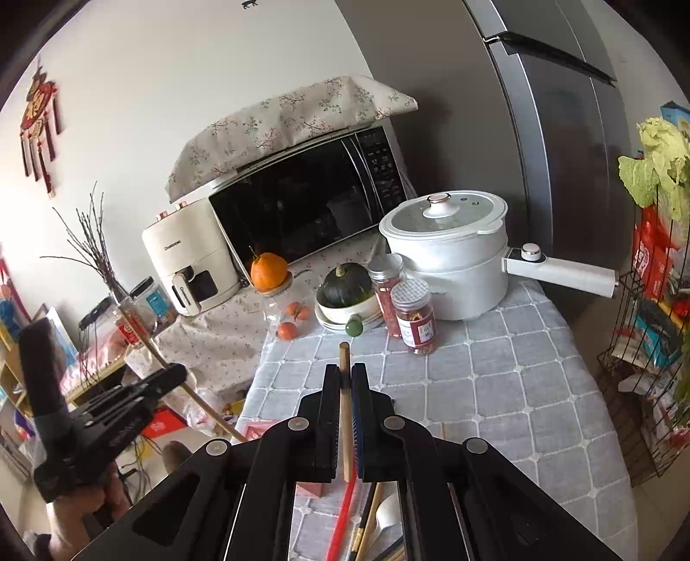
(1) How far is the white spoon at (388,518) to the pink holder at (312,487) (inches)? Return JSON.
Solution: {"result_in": 4.0}
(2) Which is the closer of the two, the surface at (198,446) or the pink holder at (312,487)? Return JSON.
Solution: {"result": "pink holder at (312,487)"}
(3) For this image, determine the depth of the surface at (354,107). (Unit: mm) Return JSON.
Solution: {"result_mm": 469}
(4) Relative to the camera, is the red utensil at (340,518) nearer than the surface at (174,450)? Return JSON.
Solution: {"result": true}
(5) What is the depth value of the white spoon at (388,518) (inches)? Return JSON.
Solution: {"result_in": 8.8}
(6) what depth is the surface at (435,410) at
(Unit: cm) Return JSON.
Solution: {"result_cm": 33.4}
